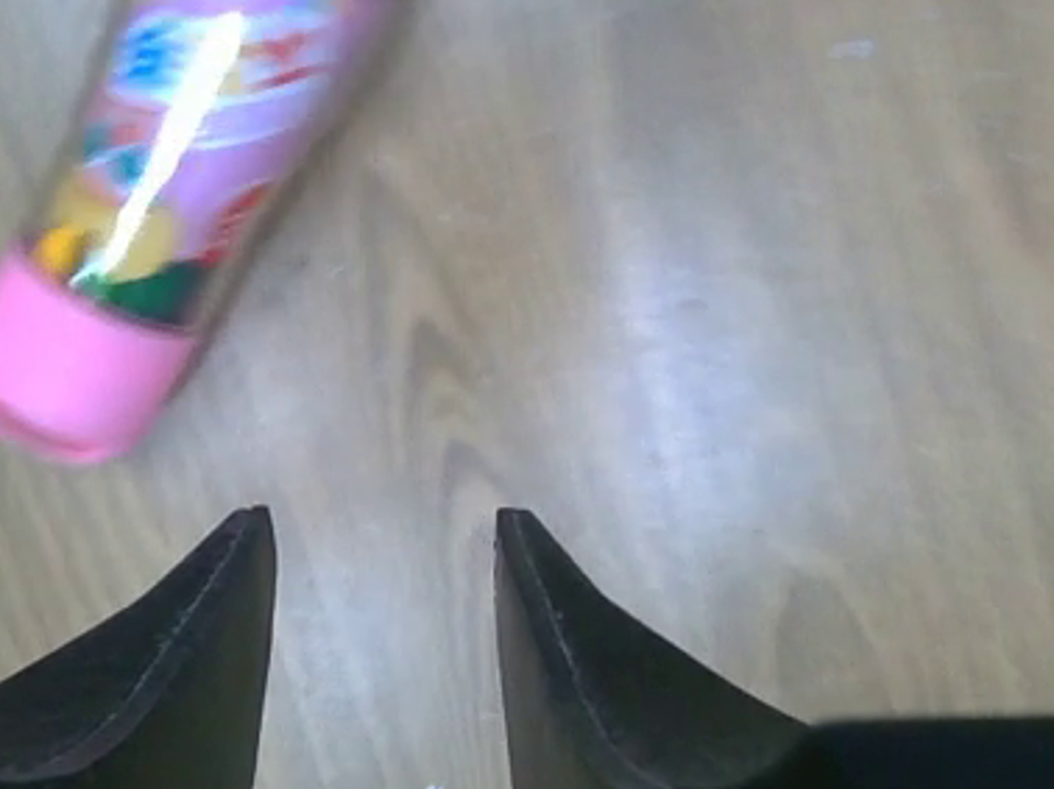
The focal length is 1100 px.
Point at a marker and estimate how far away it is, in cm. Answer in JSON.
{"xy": [196, 135], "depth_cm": 20.2}
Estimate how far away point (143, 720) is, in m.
0.082
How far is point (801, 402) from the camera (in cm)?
25.1
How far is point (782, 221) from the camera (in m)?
0.242
